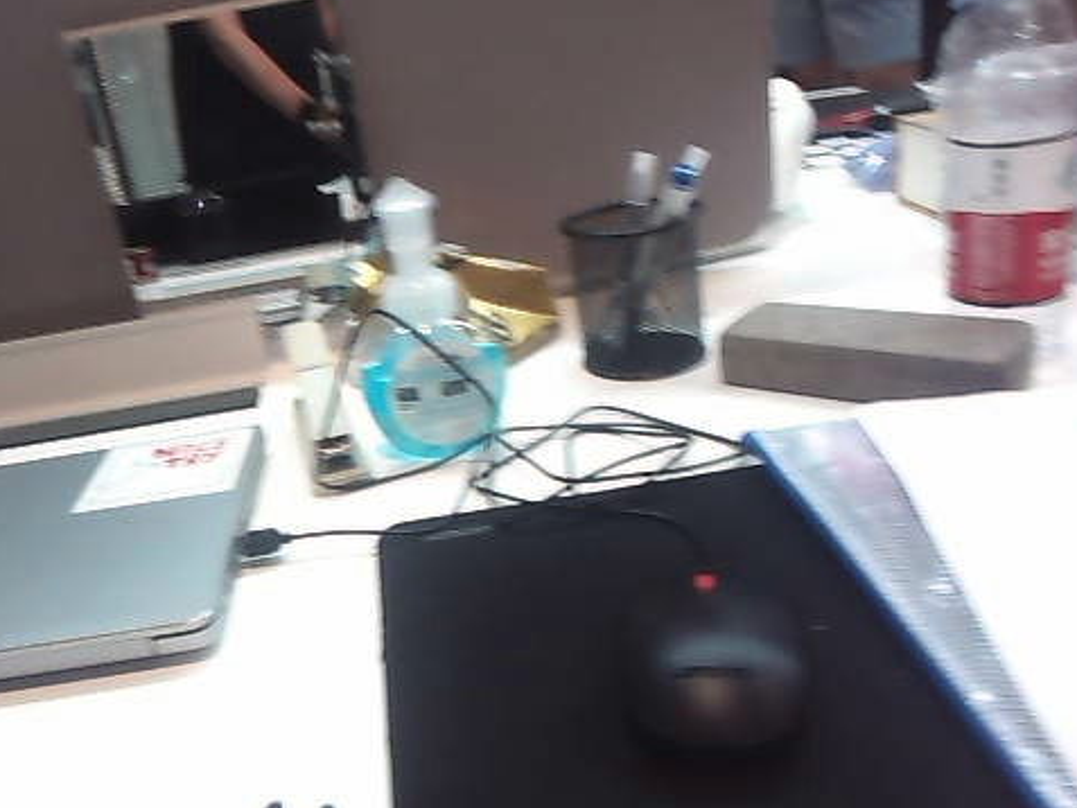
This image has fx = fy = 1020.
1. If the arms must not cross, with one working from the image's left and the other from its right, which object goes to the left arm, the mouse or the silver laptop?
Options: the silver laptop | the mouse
the silver laptop
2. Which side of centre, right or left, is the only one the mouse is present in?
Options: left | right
right
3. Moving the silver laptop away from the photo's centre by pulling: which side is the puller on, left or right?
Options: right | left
left
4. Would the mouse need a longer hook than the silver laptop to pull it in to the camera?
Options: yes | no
no
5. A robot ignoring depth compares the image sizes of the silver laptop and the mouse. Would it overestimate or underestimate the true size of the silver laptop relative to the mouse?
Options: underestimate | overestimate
underestimate
